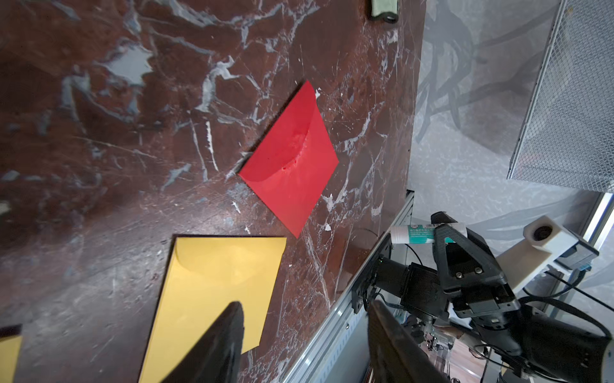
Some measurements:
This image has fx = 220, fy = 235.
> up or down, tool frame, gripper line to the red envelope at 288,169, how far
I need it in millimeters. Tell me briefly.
12 mm up relative to the gripper axis.
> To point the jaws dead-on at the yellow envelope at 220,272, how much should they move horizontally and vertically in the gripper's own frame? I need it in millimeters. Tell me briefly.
Shift 66 mm left and 42 mm down.
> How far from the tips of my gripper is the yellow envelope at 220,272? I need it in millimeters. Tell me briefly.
roughly 99 mm
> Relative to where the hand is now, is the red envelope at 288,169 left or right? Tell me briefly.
Left, no doubt.
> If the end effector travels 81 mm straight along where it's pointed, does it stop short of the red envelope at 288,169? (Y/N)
Y.
